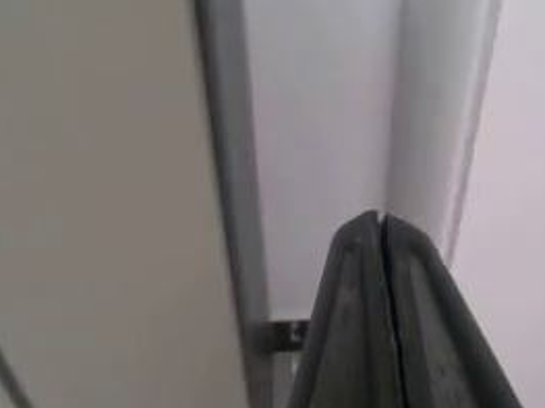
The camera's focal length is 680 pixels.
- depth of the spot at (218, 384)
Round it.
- 27 inches
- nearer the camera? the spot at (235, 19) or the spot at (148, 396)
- The spot at (235, 19)
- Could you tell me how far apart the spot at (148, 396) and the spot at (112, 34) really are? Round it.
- 16 inches
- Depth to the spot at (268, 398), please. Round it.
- 34 inches
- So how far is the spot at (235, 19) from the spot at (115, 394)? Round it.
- 16 inches
